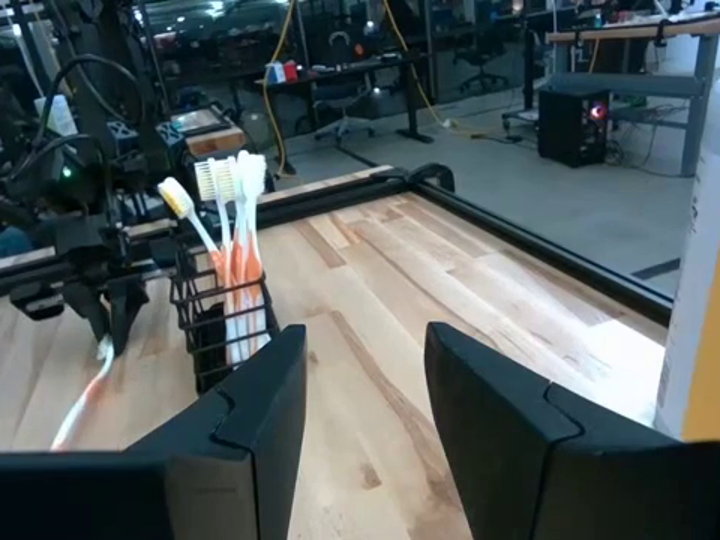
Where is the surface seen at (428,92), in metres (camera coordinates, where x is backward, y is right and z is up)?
(-4.749, 0.655, 1.730)

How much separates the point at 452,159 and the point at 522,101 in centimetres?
176.2

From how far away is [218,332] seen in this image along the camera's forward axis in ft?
1.27

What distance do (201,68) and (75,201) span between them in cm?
375.1

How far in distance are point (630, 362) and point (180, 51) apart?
408.3 cm

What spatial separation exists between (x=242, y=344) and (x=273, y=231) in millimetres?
379

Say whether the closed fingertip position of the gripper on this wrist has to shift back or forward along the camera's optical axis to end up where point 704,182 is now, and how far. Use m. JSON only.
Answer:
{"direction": "forward", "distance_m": 0.122}

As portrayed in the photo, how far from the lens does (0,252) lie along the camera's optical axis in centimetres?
157.4

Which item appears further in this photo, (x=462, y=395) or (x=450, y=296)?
(x=450, y=296)

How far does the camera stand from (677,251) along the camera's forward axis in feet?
7.04

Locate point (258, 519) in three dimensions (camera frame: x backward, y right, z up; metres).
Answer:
(-0.062, -0.013, -0.032)

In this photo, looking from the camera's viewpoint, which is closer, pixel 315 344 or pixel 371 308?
pixel 315 344

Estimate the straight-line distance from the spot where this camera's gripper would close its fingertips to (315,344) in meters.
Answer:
0.35

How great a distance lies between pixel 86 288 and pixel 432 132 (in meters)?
4.52

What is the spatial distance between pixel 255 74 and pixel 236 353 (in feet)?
13.07

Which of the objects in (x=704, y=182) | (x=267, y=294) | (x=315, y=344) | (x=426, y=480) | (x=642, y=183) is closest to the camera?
(x=704, y=182)

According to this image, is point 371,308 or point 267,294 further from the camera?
point 371,308

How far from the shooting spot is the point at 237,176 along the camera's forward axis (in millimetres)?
344

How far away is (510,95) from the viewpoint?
5235 mm

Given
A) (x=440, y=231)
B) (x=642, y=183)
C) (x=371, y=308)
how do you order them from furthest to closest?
1. (x=642, y=183)
2. (x=440, y=231)
3. (x=371, y=308)

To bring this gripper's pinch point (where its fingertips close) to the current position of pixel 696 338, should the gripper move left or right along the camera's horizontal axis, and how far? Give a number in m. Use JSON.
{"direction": "right", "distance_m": 0.164}

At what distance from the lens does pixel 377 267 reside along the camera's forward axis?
586mm

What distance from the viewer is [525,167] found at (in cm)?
340.7

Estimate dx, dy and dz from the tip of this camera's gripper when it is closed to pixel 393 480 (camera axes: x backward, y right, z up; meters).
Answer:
(-0.200, 0.017, -0.116)

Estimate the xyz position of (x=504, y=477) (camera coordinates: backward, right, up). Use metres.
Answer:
(-0.071, 0.021, -0.030)

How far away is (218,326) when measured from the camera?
38.6cm

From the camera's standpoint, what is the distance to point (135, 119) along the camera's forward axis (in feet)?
1.75
